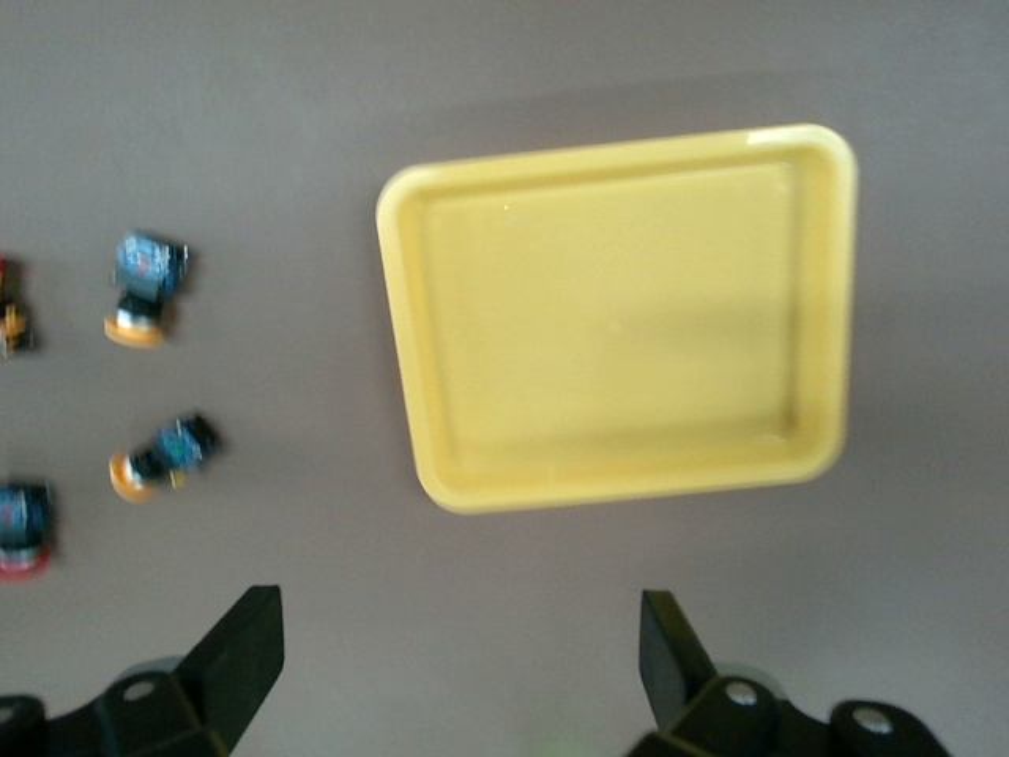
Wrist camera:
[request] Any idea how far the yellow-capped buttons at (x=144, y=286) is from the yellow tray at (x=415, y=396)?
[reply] 21.5 centimeters
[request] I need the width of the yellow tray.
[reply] 33.8 centimeters
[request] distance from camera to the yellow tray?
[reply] 47.2 centimeters
